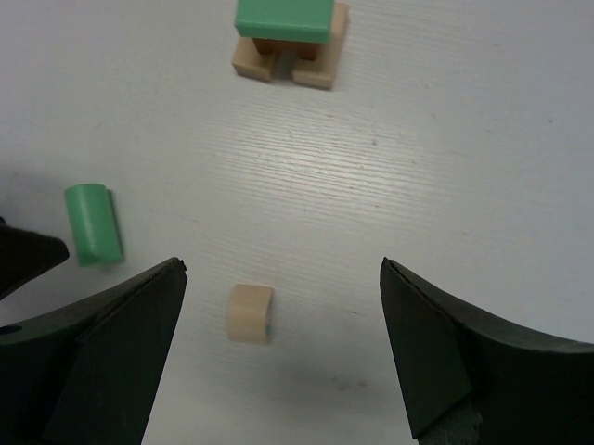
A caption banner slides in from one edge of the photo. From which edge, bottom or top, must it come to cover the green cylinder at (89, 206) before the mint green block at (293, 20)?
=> bottom
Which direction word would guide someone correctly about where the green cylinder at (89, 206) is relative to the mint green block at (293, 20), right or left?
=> left
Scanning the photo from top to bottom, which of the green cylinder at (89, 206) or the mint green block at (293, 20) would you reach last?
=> the green cylinder
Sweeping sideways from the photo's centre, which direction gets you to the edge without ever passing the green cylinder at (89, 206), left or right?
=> right
